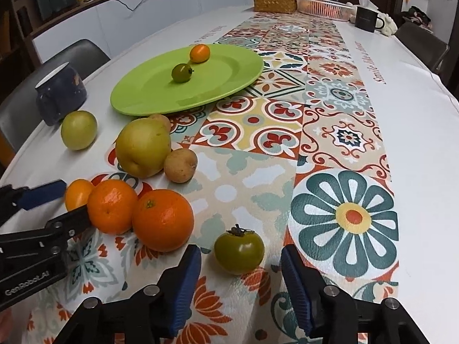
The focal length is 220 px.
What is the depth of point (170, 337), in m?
0.062
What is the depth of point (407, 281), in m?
0.113
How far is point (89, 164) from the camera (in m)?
0.195
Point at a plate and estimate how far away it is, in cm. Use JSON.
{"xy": [147, 90], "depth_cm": 26.0}
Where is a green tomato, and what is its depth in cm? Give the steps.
Location: (238, 249)
Opposite edges: (219, 264), (260, 236)
Apparent span = sqrt((260 - 219)^2 + (264 - 236)^2) = 50 px
True span ≈ 2.8 cm
Distance = focal length * true span / apparent span = 220 * 2.8 / 50 = 12.3 cm
